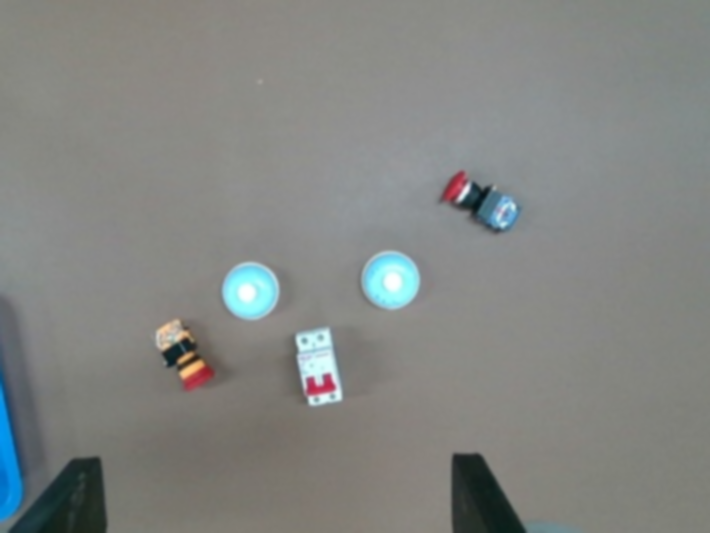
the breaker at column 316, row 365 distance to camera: 24in
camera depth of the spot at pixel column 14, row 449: 25in
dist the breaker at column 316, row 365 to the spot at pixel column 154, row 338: 8in
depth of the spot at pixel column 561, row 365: 27in
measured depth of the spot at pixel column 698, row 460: 27in
